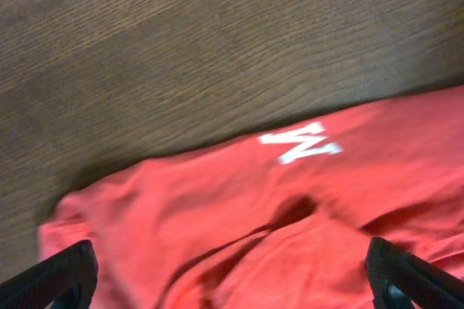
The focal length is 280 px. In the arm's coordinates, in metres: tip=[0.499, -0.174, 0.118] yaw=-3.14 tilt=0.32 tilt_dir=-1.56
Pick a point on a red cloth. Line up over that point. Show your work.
Red cloth: at (229, 226)
Going straight down, the gripper lands at: (232, 179)
Gap right in the picture ≈ -0.002 m
Gap up in the picture ≈ -0.037 m
Picture right, in the arm's axes = (cos(yaw), sin(yaw)) = (cos(-3.14), sin(-3.14)) = (-1.000, -0.002)
Picture up, in the arm's axes = (-sin(yaw), cos(yaw)) = (0.002, -1.000)
Move = gap right × picture right + gap up × picture up = -0.002 × (-1.000, -0.002) + (-0.037) × (0.002, -1.000) = (0.002, 0.037) m
Goal = tip + move = (0.499, -0.174) + (0.002, 0.037) = (0.501, -0.137) m
Length of the move = √(0.002² + 0.037²) = 0.037 m
Lined up before moving (within 0.02 m)? 0.037 ≥ 0.02, so no
